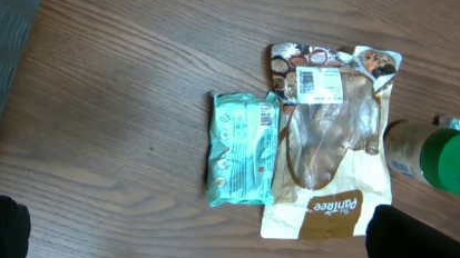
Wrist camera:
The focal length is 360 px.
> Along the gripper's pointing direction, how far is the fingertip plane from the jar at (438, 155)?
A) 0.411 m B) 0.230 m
B) 0.230 m
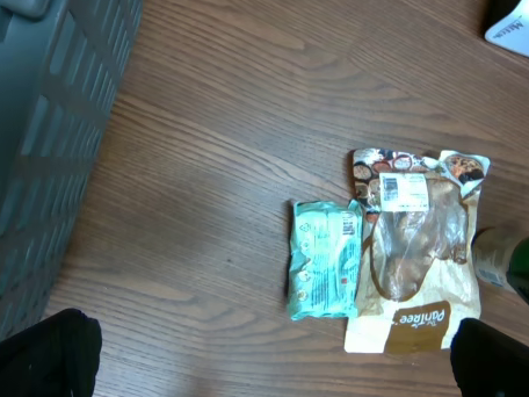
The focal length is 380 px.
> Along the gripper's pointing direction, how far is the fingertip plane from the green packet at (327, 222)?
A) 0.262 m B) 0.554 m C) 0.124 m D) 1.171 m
A) 0.262 m
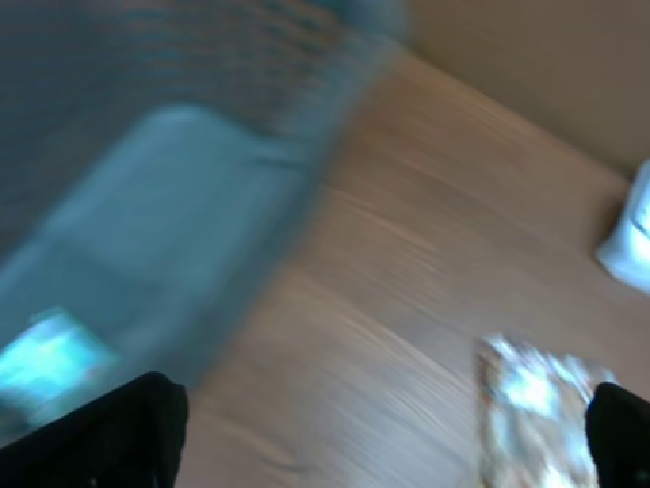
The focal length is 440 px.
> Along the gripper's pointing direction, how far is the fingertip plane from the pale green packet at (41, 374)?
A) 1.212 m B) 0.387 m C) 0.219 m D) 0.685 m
C) 0.219 m
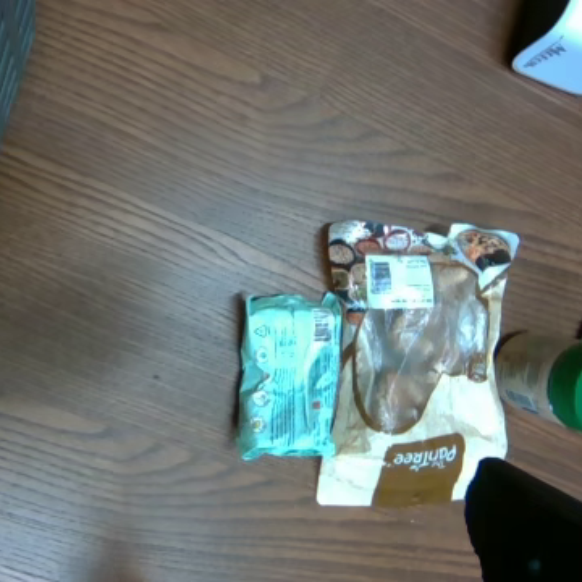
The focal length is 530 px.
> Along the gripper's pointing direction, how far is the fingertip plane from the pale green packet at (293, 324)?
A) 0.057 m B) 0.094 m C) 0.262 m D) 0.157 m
C) 0.262 m
